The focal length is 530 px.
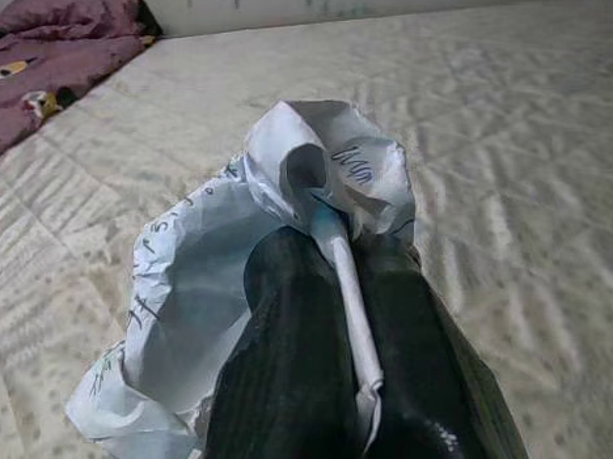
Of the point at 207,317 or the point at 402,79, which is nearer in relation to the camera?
the point at 207,317

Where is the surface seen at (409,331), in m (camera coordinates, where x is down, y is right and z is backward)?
(0.013, 0.013, -0.067)

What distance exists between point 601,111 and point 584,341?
0.427m

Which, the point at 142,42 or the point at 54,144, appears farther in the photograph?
the point at 142,42

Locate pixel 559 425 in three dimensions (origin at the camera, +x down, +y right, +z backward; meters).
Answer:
(0.117, 0.150, -0.323)

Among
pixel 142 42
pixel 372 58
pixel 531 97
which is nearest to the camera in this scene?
pixel 531 97

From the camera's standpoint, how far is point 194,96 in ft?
3.072

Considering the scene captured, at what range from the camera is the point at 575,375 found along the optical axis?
1.150 ft

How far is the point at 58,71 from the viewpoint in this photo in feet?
3.565

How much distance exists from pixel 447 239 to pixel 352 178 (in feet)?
1.330

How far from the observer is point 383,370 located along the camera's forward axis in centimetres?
6.3

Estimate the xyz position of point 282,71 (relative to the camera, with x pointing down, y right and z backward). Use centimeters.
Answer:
(-29.2, -4.6, -98.7)

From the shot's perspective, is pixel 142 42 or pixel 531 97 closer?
pixel 531 97

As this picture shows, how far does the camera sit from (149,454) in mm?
94

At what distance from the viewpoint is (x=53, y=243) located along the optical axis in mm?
576

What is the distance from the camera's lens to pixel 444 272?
0.453 metres

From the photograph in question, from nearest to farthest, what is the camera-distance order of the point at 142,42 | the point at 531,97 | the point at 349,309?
1. the point at 349,309
2. the point at 531,97
3. the point at 142,42

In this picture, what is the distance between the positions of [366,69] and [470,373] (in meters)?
0.919

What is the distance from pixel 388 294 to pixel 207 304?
46 millimetres

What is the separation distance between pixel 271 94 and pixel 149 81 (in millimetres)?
302

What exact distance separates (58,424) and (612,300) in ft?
1.348

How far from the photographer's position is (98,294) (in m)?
0.486

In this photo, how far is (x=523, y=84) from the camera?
0.793 metres
